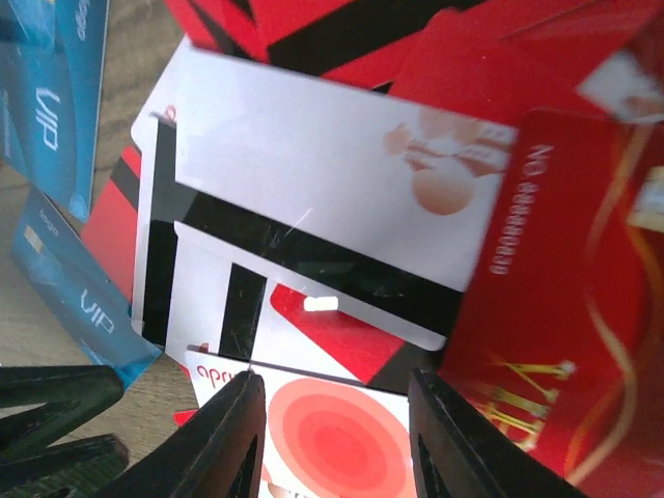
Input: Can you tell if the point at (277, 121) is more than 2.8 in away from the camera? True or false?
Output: True
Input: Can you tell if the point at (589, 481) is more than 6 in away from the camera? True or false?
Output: False
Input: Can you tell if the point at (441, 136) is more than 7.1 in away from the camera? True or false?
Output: False
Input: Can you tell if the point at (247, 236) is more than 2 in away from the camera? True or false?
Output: True
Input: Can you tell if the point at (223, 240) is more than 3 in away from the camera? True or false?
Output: True
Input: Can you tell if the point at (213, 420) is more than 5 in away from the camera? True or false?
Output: False
